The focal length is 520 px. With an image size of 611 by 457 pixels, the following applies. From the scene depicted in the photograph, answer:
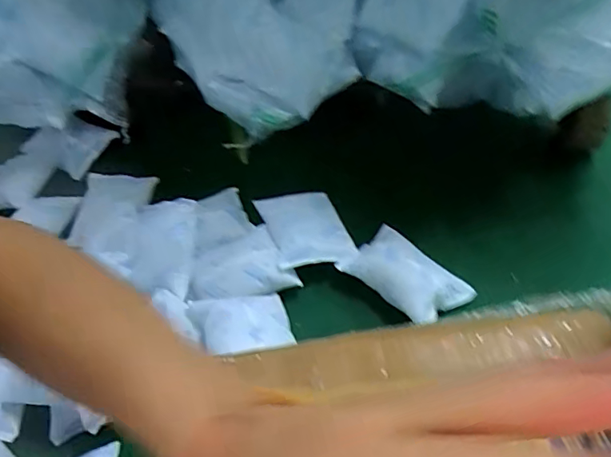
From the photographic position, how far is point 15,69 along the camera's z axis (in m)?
0.78

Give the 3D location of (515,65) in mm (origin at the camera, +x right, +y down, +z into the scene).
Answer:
(267, -208, 660)

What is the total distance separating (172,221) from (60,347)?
20.04 inches

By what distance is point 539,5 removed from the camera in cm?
61.7

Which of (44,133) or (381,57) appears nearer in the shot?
(381,57)

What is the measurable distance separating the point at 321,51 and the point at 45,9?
0.43 meters

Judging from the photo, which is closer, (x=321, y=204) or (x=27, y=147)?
(x=321, y=204)

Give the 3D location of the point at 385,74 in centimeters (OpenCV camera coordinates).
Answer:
(12.2, -23.4, 78.8)

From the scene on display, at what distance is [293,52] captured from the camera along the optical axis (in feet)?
2.37

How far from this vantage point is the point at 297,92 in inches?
30.18

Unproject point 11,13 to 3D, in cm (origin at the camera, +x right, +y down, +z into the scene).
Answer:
(-40.9, -29.9, 72.2)

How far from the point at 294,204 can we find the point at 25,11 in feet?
1.52

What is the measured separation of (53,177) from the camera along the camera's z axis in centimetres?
92.0

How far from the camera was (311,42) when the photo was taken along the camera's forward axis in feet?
2.38

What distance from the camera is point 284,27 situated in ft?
2.25

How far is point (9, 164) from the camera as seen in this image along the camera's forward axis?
945mm

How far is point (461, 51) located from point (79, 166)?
0.68 m

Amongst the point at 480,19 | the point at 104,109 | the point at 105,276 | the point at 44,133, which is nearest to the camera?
the point at 105,276

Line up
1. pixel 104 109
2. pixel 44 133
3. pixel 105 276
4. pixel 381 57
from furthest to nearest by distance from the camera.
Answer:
1. pixel 44 133
2. pixel 104 109
3. pixel 381 57
4. pixel 105 276

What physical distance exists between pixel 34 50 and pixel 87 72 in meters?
0.08

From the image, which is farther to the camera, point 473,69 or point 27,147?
point 27,147

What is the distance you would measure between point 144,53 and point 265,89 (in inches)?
10.29

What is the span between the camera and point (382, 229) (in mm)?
793
